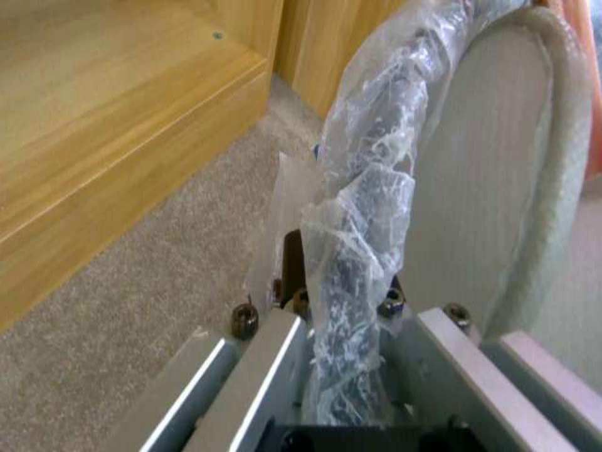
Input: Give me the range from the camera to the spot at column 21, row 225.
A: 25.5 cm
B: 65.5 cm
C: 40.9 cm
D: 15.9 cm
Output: A
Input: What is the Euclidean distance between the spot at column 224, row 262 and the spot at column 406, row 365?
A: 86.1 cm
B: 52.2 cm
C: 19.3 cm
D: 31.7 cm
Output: D
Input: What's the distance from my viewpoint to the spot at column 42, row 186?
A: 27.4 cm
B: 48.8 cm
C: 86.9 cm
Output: A
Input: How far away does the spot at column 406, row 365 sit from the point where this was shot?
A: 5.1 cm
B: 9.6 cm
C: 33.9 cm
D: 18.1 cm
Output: B
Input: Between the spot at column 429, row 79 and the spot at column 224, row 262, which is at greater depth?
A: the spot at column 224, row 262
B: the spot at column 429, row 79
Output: A
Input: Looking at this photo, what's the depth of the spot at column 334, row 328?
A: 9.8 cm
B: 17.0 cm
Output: A
